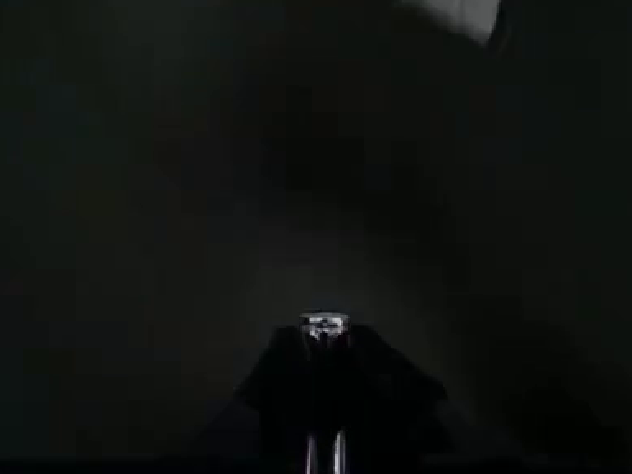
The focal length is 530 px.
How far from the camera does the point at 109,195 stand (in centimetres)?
18.5

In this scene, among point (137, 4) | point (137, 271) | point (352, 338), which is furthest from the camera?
point (137, 271)

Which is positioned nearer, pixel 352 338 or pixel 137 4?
pixel 352 338

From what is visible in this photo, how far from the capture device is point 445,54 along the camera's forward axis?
177 mm

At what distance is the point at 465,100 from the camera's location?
18.1 cm

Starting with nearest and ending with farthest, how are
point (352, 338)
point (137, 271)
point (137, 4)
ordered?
point (352, 338) → point (137, 4) → point (137, 271)

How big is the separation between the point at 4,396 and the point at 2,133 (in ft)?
0.349

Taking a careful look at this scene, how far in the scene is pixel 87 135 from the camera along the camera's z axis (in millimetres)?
179

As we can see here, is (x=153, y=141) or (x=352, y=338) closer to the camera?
(x=352, y=338)

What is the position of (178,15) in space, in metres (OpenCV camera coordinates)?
(-0.045, -0.072, 0.171)

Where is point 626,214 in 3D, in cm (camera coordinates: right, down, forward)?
(10.5, -0.8, 19.2)

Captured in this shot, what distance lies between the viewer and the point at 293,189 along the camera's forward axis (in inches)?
7.33

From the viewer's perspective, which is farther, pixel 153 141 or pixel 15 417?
pixel 15 417

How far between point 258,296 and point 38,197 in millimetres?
88

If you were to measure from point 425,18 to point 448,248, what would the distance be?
7.6 cm

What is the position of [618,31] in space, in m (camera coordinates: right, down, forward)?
(0.094, -0.064, 0.177)

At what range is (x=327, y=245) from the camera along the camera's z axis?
0.629 ft

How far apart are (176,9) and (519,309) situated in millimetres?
158

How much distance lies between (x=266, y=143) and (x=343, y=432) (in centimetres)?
11.4

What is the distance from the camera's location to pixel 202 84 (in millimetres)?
177

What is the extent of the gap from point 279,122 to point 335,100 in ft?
0.065

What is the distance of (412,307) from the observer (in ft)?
0.652

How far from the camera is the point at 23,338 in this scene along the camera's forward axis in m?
0.198
